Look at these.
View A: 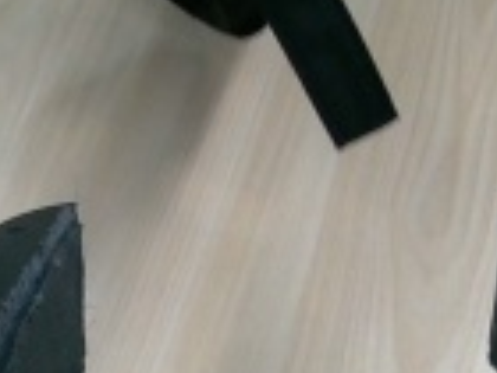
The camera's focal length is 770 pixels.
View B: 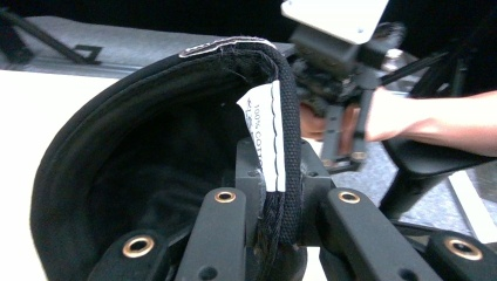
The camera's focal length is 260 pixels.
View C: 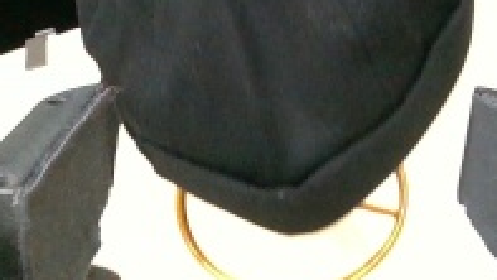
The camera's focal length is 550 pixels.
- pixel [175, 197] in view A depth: 25.2 centimeters
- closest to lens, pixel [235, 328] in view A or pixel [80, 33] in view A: pixel [235, 328] in view A
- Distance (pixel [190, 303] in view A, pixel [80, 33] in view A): 12.2 centimeters
